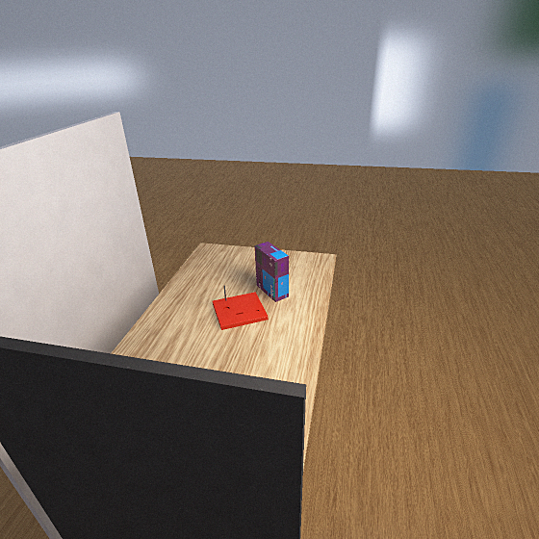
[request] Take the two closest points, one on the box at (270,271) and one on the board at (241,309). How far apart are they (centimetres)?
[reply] 2.9
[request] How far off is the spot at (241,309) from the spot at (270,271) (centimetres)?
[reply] 13.8
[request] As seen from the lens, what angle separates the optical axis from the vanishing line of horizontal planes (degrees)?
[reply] 32
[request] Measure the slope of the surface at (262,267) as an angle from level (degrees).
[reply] 90
